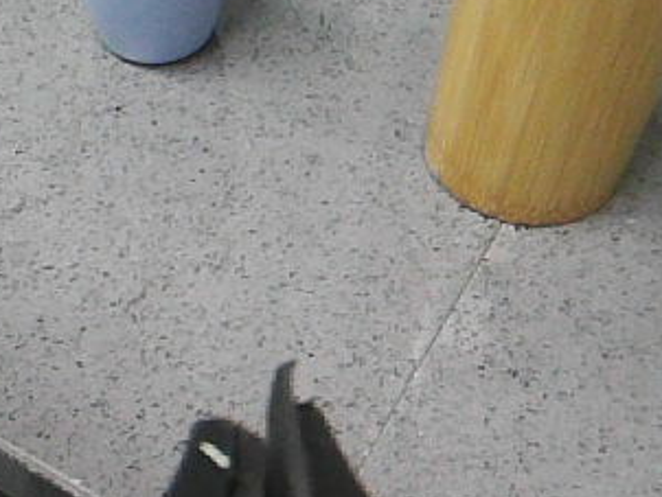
Q: Say which is more distant from the camera: the spot at (568, 259) or the spot at (329, 463).
A: It would be the spot at (568, 259).
Q: Is the spot at (546, 16) further back in the scene than the spot at (196, 22)?
A: No
Q: Pick the nearer of the spot at (516, 233) and the spot at (132, 436).
A: The spot at (132, 436) is in front.
